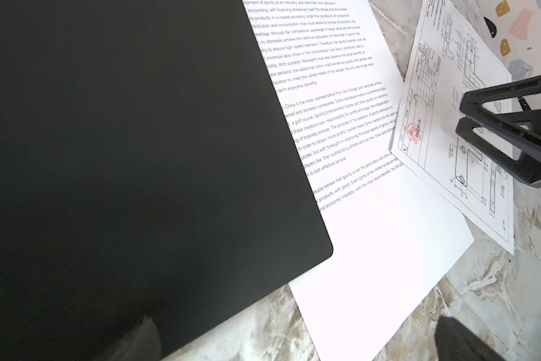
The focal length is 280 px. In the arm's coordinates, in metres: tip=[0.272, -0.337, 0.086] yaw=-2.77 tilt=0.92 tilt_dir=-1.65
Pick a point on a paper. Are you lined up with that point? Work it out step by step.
Paper: at (399, 234)
Going straight down, the gripper lands at: (229, 319)
Gap right in the picture ≈ 0.143 m
Gap up in the picture ≈ 0.053 m
Picture right, in the arm's axes = (cos(yaw), sin(yaw)) = (cos(-2.77), sin(-2.77)) = (-0.932, -0.363)
Picture up, in the arm's axes = (-sin(yaw), cos(yaw)) = (0.363, -0.932)
Move = gap right × picture right + gap up × picture up = 0.143 × (-0.932, -0.363) + 0.053 × (0.363, -0.932) = (-0.114, -0.101) m
Target = tip + move = (0.272, -0.337) + (-0.114, -0.101) = (0.158, -0.438) m
Length of the move = √((-0.114)² + (-0.101)²) = 0.152 m
Lined up (within 0.02 m)? 0.152 ≥ 0.02, so no
